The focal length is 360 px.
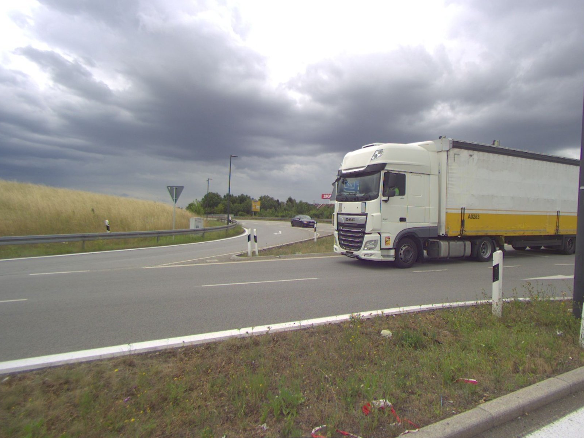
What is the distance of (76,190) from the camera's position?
116 ft

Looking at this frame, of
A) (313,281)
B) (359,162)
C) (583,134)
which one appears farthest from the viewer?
(359,162)

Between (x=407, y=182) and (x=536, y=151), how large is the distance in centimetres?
640

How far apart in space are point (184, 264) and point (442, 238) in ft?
27.9

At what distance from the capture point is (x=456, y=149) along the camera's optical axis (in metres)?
11.8

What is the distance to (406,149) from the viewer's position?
11094mm

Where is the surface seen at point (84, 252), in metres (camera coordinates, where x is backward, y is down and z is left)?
(-14.95, 1.30, 8.38)

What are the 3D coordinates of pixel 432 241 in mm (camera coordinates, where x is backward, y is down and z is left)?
(-12860, 795, -5144)

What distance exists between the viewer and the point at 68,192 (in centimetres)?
3171

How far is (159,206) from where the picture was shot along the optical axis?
3280cm

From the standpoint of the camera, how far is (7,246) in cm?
1648

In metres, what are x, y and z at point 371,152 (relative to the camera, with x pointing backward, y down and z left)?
(-11.78, -2.13, -2.63)

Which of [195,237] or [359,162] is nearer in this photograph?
[359,162]

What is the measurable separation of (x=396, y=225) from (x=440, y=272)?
2.02 metres

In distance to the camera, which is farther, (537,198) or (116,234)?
(116,234)

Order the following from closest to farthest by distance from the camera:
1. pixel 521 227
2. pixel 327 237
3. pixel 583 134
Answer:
pixel 583 134 → pixel 521 227 → pixel 327 237

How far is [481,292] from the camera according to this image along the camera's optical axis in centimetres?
707

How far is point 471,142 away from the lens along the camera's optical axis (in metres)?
12.1

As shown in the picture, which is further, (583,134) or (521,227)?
(521,227)

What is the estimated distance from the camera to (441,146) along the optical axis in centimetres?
1173

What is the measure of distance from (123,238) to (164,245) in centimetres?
291

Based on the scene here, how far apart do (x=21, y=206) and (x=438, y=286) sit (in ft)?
81.6

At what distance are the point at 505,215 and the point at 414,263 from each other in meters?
4.74
